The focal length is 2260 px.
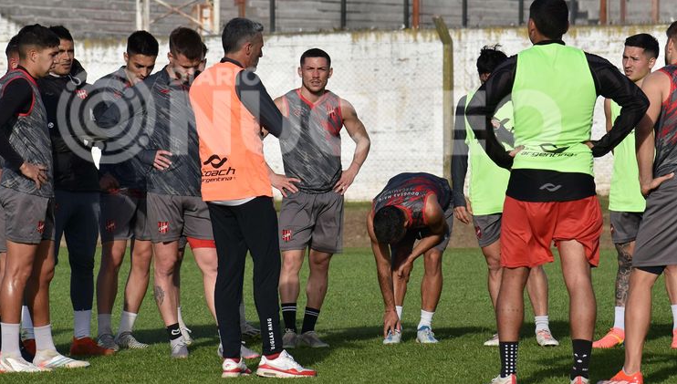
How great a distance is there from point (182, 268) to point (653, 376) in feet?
55.9

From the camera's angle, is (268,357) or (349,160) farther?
(349,160)

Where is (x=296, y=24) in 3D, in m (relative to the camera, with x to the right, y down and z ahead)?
(-1.19, -4.80, 64.61)

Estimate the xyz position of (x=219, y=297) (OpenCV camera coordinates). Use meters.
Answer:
(-0.74, 0.66, 14.07)

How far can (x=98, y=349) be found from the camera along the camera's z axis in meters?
16.3

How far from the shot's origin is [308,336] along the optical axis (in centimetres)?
1723

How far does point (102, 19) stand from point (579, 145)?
51.7 m

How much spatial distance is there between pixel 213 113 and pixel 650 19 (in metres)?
58.2

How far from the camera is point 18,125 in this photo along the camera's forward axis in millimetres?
14614

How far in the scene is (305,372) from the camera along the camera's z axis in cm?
1405

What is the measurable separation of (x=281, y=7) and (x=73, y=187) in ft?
161

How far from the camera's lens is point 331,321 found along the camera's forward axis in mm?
20392

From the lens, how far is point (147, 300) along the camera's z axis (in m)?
24.0

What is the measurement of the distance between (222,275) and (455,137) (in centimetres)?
357

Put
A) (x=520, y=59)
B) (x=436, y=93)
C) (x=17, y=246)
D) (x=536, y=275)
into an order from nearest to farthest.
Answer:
(x=520, y=59), (x=17, y=246), (x=536, y=275), (x=436, y=93)

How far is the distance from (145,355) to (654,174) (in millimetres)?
4553

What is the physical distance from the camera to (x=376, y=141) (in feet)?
141

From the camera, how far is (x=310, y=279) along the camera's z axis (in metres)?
17.7

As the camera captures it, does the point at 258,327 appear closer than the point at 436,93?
Yes

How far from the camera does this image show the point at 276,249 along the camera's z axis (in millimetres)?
14129

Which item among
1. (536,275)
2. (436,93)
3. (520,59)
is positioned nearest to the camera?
(520,59)

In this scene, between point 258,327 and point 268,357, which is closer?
point 268,357

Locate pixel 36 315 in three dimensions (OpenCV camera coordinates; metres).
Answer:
(-2.03, 0.83, 15.19)
